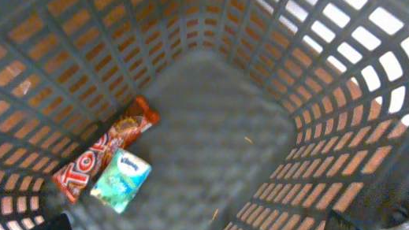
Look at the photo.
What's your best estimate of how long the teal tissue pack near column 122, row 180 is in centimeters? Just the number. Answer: 7.6
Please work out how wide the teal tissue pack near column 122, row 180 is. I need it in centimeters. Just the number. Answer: 5.4
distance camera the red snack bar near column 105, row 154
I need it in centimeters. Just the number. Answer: 36.8
